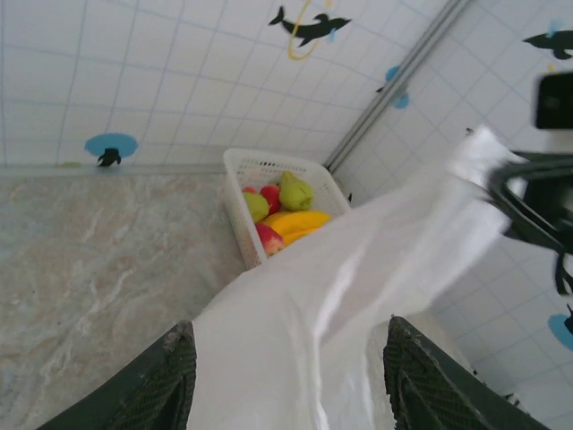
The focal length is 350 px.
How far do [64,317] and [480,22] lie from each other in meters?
0.955

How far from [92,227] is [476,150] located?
0.530m

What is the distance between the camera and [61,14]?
435mm

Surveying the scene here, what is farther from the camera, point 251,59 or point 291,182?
point 291,182

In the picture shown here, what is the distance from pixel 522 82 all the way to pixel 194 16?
0.659 m

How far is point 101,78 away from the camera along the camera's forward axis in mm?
524

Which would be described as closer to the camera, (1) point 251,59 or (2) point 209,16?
(2) point 209,16

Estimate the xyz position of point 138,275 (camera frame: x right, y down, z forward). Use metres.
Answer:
(-0.221, 0.088, 0.526)

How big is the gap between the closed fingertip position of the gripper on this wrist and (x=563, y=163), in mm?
226

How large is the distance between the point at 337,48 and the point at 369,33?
79 millimetres

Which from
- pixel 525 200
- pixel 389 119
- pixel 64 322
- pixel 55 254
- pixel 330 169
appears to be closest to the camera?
pixel 525 200

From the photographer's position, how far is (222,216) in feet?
2.279

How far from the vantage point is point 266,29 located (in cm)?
60.3

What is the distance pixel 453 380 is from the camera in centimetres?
6.2

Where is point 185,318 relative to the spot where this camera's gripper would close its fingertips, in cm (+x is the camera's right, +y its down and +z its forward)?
(-14.9, 11.8, 42.4)

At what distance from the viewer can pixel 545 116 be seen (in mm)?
262

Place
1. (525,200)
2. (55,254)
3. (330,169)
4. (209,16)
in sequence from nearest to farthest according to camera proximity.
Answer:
(525,200)
(55,254)
(209,16)
(330,169)

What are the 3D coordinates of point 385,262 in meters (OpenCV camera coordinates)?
(0.070, 0.032, 0.244)

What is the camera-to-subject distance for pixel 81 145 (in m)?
0.597

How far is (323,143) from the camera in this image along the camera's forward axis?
981 mm

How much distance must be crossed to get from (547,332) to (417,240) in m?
0.714

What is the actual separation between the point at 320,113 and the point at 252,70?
0.848 ft

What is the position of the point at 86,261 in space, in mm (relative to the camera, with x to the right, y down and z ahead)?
(-285, 64, 499)

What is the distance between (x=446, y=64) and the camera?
0.822 metres

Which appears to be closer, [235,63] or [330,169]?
[235,63]

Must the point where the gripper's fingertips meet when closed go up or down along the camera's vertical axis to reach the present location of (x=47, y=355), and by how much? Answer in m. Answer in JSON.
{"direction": "down", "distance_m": 0.129}

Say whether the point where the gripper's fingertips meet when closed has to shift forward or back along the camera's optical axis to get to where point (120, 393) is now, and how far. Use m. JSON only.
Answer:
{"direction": "back", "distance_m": 0.036}
